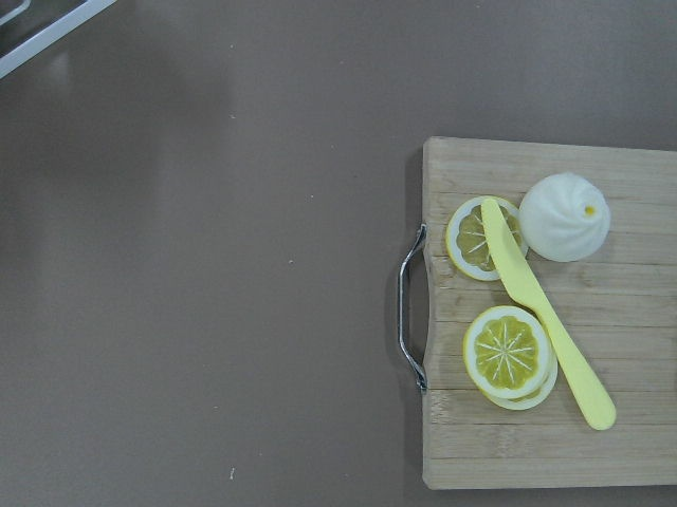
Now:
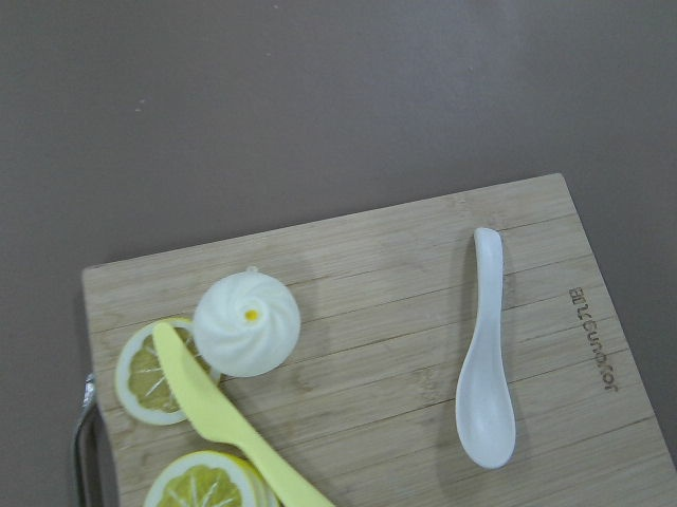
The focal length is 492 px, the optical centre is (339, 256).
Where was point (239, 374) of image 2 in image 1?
[552, 256]
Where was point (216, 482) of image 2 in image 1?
[521, 332]
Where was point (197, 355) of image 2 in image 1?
[514, 232]
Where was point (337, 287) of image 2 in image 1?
[627, 209]
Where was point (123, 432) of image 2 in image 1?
[445, 275]
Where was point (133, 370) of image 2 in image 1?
[461, 230]
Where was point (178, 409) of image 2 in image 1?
[492, 270]
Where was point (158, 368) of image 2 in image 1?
[482, 233]
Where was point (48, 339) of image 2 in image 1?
[384, 188]
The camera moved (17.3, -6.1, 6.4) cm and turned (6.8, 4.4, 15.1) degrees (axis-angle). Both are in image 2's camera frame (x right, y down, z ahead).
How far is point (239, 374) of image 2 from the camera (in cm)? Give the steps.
In image 1: (552, 256)
Lens distortion: small
With the camera's turn undone = (552, 256) rotated by (-6.8, -4.4, -15.1) degrees = (509, 264)
Parallax in x = 509 - 239 = 270 px
Pixels from centre = 509 - 339 = 170 px
Depth = (focal length * move right - pixels from centre * move ahead) / parallax = (492 * 17.3 - 170 * 6.4) / 270 = (8511.6 - 1088) / 270 = 7423.6 / 270 = 27.5 cm
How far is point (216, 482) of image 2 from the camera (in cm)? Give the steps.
In image 1: (521, 332)
Lens distortion: small
With the camera's turn undone = (521, 332) rotated by (-6.8, -4.4, -15.1) degrees = (503, 344)
Parallax in x = 503 - 216 = 287 px
Pixels from centre = 503 - 339 = 164 px
Depth = (focal length * move right - pixels from centre * move ahead) / parallax = (492 * 17.3 - 164 * 6.4) / 287 = (8511.6 - 1049.6) / 287 = 7462 / 287 = 26.0 cm
